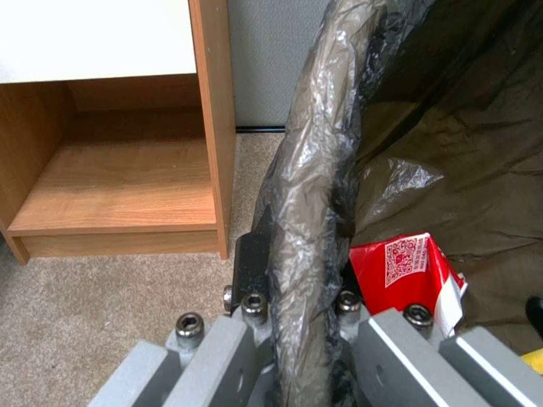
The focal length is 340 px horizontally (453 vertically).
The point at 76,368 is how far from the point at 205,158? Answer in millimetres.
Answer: 305 mm or so.
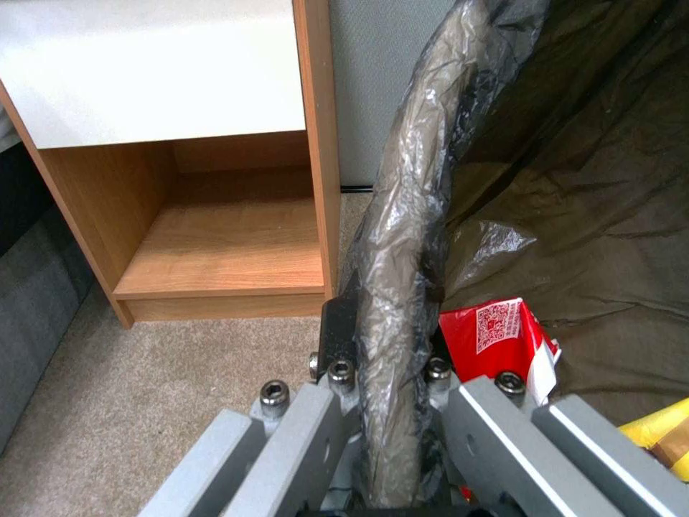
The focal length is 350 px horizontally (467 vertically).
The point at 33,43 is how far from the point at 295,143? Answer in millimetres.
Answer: 384 mm or so.
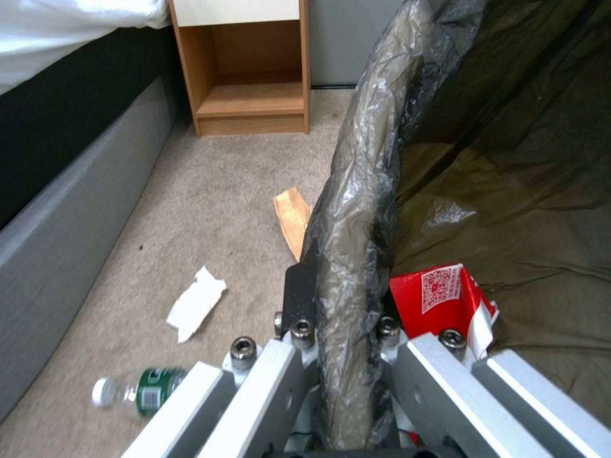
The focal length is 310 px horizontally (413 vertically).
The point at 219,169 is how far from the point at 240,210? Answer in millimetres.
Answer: 164 mm or so.
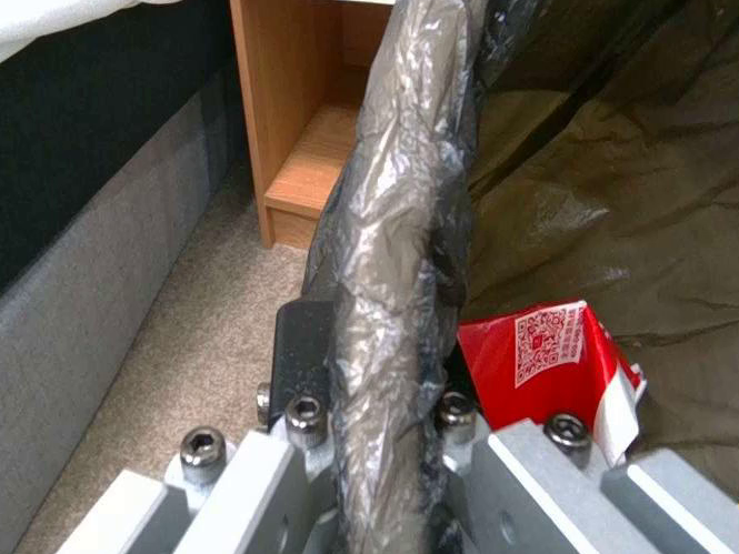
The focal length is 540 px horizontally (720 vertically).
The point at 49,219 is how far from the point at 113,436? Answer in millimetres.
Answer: 189 mm or so.
